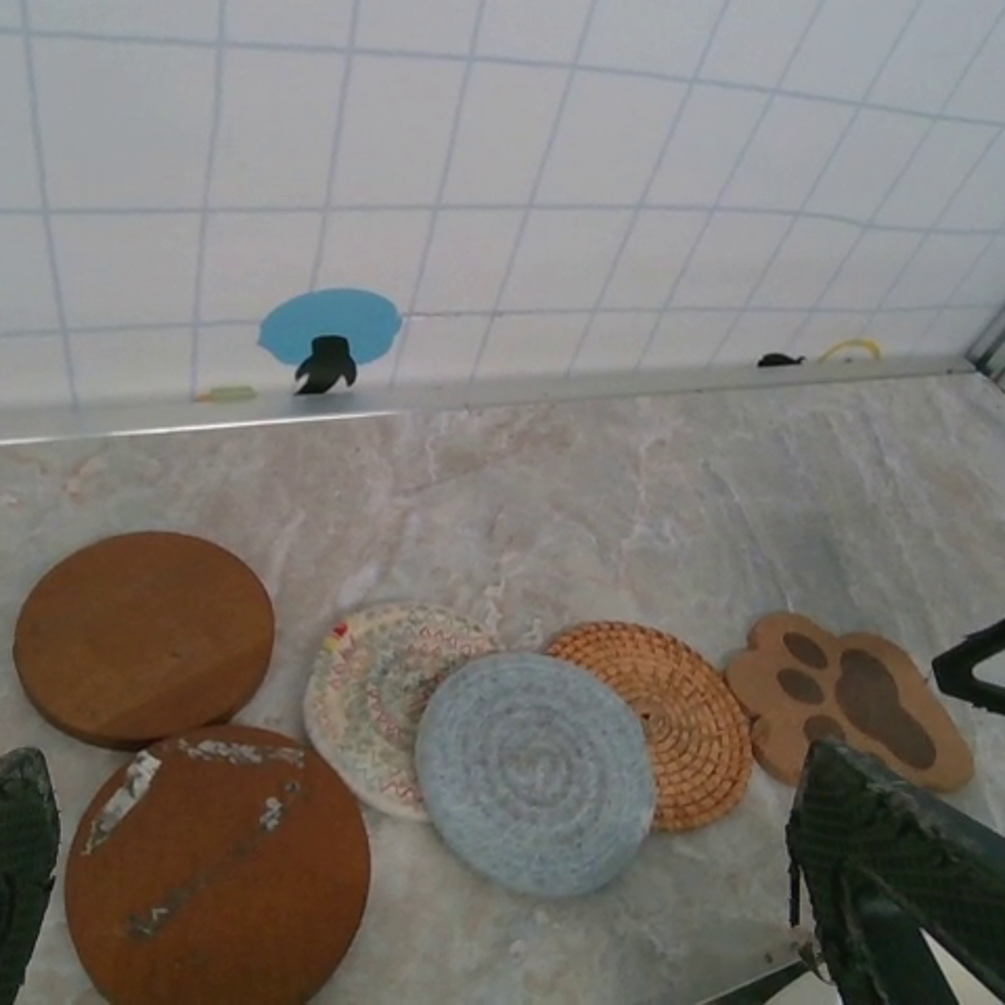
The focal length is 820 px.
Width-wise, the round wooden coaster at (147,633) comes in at 11 cm.
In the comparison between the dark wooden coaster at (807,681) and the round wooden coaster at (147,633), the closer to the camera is the round wooden coaster.
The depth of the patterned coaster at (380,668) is 37 cm.
